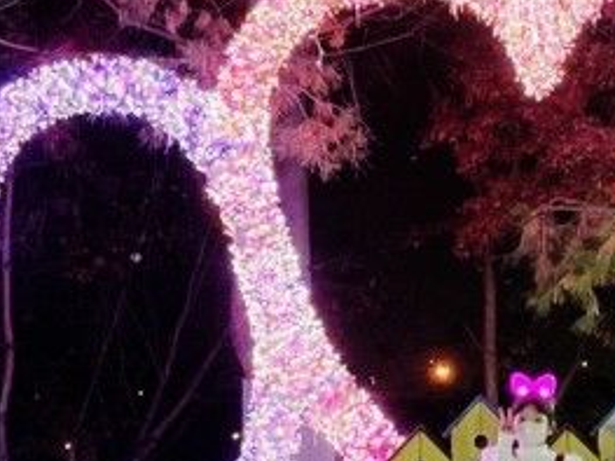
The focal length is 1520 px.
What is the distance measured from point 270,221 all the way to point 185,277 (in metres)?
5.40

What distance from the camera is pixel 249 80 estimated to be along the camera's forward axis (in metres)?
8.40

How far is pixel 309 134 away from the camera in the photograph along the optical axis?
958 cm

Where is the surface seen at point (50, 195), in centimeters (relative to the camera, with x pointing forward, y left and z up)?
(1299, 213, 29)

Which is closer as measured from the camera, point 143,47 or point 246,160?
point 246,160

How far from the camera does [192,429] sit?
14692 millimetres

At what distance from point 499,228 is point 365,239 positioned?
348cm

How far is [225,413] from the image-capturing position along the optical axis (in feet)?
48.0

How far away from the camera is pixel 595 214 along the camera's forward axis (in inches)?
411

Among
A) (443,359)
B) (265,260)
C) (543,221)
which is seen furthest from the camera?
(443,359)

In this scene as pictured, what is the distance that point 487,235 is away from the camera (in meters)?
10.8

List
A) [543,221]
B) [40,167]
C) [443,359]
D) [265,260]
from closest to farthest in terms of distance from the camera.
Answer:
[265,260]
[543,221]
[40,167]
[443,359]

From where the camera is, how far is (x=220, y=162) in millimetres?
8402

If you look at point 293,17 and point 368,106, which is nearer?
point 293,17

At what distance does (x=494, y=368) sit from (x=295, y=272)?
254 inches

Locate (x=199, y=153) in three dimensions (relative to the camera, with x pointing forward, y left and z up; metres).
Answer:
(8.49, 0.58, 0.42)

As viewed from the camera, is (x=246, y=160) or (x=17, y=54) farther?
(x=17, y=54)

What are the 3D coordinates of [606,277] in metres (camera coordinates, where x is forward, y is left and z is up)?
(10.75, -2.14, -0.33)

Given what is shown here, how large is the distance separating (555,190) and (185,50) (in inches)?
106

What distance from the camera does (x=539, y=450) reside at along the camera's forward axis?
21.4 feet

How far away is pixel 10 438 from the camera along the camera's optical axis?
539 inches

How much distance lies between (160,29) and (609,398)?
6.93 metres

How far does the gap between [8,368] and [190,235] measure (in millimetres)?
2142
